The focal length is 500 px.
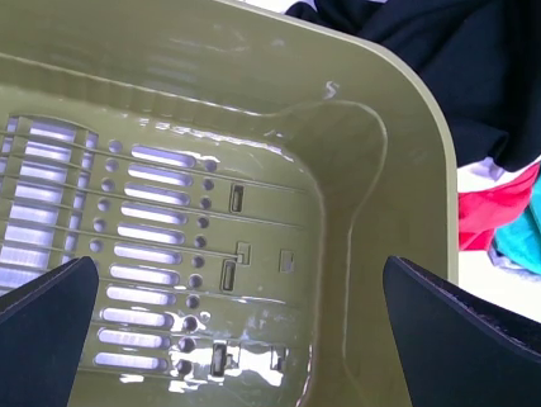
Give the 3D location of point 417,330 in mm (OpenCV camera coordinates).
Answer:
(36, 31, 125)

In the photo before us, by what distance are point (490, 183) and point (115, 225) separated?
0.33 metres

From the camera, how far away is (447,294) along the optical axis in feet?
0.36

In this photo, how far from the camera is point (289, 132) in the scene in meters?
0.40

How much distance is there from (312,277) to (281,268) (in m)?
0.03

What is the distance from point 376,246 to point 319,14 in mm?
246

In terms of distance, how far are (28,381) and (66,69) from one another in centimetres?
28.7

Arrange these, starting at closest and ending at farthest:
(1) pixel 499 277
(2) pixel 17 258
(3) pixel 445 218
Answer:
(3) pixel 445 218
(2) pixel 17 258
(1) pixel 499 277

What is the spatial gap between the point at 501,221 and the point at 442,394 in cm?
40.3

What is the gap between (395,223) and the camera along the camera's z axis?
1.095 feet

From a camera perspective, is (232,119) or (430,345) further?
(232,119)

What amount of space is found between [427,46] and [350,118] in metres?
0.14

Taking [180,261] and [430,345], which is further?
[180,261]

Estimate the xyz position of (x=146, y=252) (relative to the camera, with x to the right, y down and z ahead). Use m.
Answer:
(-0.096, 0.038, 0.378)

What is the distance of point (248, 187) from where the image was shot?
16.27 inches

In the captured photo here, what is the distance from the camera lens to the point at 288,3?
484mm

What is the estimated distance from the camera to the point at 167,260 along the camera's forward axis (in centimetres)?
38.1

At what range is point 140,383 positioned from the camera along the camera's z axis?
0.35 metres

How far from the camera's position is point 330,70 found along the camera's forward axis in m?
0.32

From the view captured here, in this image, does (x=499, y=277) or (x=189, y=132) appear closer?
(x=189, y=132)

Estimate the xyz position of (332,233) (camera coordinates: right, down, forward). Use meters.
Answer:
(0.050, 0.025, 0.409)

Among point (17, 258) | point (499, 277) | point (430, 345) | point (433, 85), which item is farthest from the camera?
point (499, 277)

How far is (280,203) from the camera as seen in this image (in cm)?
41.8
